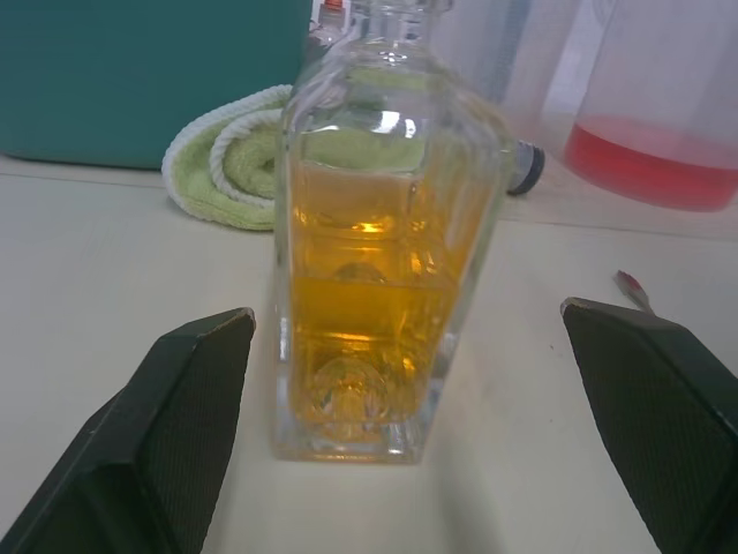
| camera range to the surface at (701, 513) | 2.4 in. |
| the surface at (511, 60) to the surface at (143, 379) dist | 15.1 in. |
| estimated 3D distance, the surface at (701, 513) to the surface at (285, 463) | 4.7 in. |
| far object the surface at (322, 309) vs the surface at (285, 463) | The surface at (285, 463). |
